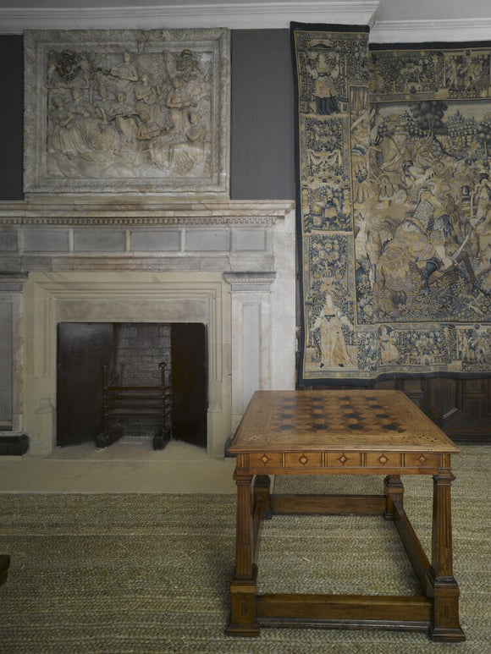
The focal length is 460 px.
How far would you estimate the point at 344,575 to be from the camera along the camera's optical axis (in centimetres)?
214

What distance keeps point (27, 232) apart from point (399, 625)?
393cm

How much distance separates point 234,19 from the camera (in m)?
3.97

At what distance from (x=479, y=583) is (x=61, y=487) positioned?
270 centimetres

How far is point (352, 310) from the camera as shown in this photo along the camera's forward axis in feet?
13.0

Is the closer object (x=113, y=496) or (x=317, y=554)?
(x=317, y=554)

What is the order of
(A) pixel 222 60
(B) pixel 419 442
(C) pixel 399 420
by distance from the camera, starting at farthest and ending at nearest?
(A) pixel 222 60
(C) pixel 399 420
(B) pixel 419 442

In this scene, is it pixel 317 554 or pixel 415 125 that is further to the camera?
pixel 415 125

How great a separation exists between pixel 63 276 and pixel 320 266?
2289mm

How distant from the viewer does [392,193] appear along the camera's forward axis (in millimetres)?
4324

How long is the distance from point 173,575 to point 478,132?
445 centimetres

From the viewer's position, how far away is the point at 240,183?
13.2 feet

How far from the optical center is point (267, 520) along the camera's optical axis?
2.71m

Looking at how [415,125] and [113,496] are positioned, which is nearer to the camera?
[113,496]

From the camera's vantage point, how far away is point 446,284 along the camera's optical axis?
14.1ft

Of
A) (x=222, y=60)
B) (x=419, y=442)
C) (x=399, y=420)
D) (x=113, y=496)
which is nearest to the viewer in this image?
(x=419, y=442)

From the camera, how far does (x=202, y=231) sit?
3.99 m

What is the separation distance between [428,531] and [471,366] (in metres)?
2.10

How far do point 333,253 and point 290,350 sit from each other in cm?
93

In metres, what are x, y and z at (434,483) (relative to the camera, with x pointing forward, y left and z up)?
(1.82, -0.75, -0.62)

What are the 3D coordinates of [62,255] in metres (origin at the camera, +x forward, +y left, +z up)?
(4.04, 1.62, 0.64)

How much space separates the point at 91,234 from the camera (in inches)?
159

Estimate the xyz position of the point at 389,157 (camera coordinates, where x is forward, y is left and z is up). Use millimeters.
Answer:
(4328, -1367, 1604)
